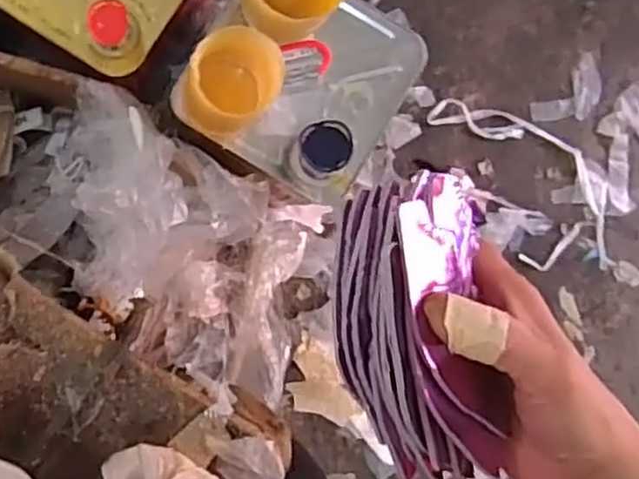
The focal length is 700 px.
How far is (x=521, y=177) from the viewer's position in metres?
1.25

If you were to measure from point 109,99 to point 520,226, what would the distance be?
754 millimetres

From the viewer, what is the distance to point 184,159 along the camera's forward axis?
0.80 m

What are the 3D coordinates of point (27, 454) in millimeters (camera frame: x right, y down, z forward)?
(-194, 142, 453)

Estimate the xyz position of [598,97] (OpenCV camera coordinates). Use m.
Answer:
(0.463, -0.248, 1.271)

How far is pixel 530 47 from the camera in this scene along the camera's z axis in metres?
1.23

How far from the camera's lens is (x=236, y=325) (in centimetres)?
83.7

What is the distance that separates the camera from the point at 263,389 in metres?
0.82

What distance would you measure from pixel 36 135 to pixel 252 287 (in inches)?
15.02

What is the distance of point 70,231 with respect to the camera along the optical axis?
2.732ft

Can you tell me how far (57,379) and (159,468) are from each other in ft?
0.29

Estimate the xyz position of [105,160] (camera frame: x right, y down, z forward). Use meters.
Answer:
(-0.249, -0.091, 0.775)

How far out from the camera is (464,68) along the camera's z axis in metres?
1.21

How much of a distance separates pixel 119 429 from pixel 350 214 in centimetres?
23.9

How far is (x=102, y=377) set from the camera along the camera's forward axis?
1.498 feet

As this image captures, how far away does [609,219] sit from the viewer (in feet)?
4.25
